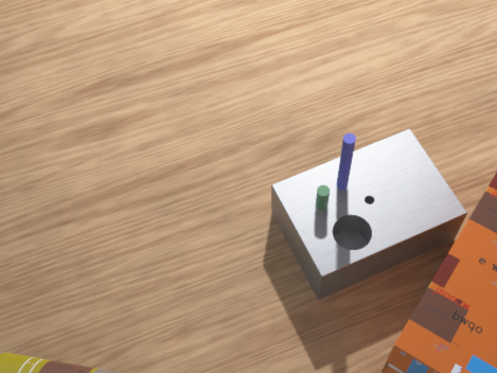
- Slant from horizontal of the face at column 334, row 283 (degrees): 90
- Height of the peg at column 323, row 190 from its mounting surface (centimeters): 2.2
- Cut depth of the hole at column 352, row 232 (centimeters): 2.7
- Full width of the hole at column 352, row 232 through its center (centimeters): 3.0
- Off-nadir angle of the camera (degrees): 30
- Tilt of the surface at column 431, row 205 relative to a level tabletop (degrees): 0
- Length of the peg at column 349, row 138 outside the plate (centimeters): 6.4
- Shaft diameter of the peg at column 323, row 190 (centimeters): 1.0
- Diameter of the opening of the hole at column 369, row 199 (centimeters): 0.8
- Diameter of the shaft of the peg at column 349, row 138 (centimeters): 0.9
